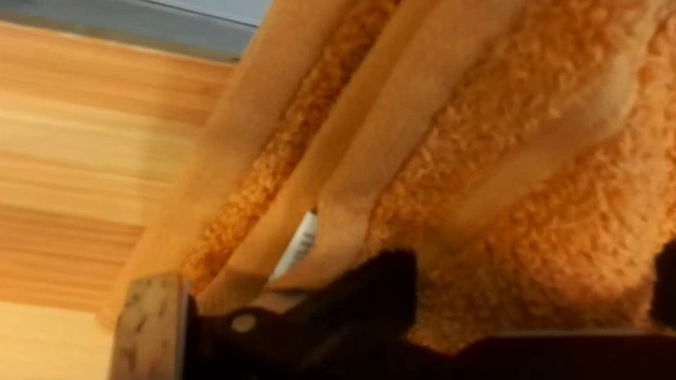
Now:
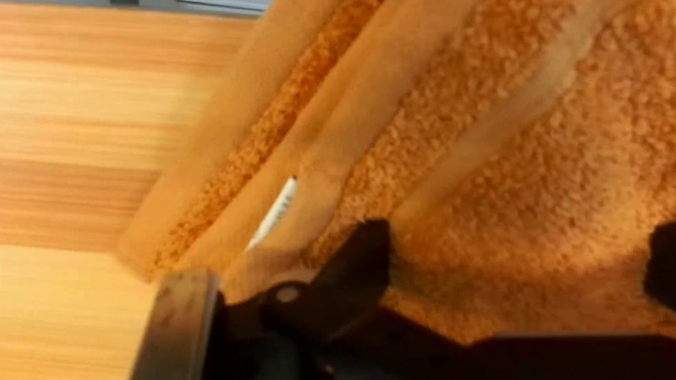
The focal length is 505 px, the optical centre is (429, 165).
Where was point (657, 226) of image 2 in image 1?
moved
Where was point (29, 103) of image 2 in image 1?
out of view
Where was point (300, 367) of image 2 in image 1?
on the gripper
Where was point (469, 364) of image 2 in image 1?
on the gripper
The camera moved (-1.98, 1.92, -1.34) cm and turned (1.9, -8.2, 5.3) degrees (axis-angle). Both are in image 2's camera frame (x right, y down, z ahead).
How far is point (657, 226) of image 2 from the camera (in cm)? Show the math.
Same point in image 1: it moved, so can't triangulate
Depth by eye: about 13.4 cm
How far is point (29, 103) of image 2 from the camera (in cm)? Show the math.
Same point in image 1: out of view, so can't triangulate
Depth by eye: about 14.5 cm
